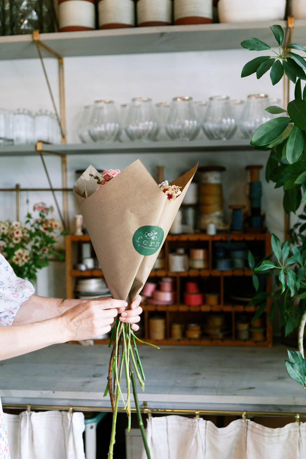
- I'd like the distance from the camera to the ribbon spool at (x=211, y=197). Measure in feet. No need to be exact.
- 8 feet.
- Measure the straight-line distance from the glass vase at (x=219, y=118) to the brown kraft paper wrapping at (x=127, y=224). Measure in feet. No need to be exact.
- 3 feet.
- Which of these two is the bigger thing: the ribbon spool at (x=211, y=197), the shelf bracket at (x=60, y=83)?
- The shelf bracket.
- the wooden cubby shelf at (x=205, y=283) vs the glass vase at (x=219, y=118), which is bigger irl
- The wooden cubby shelf.
